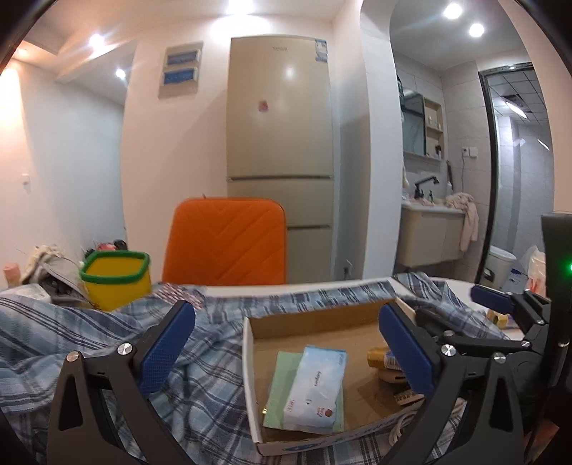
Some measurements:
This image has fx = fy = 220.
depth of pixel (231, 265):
520 mm.
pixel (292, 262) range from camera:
1117 mm.
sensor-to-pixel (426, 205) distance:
1303 mm.
